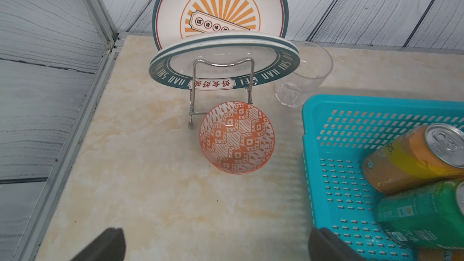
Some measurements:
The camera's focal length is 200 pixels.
Please find the distance between the green can seen at (x=438, y=215) and the gripper's fingertips. (Unit: cm) Leave out the unit.
28
How far do the arm's fingertips sit from the orange can seen at (x=432, y=154), in cm? Leave out the unit.
29
How far to the side of the end effector does the orange patterned bowl seen at (x=236, y=129) lie, in cm? Leave out the unit. Use signs: + is right.
+5
From the tips of the fingers, how far forward along the approach axis is the orange patterned bowl seen at (x=236, y=129), in cm? Leave out the unit.
25
